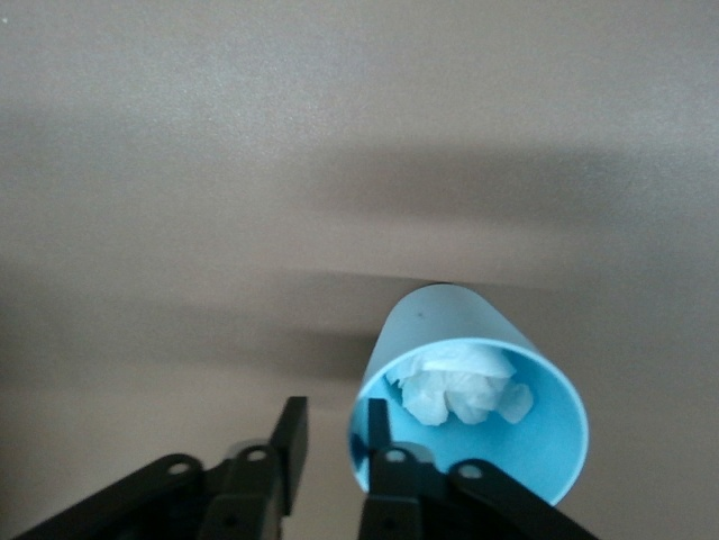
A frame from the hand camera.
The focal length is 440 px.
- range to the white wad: 18 centimeters
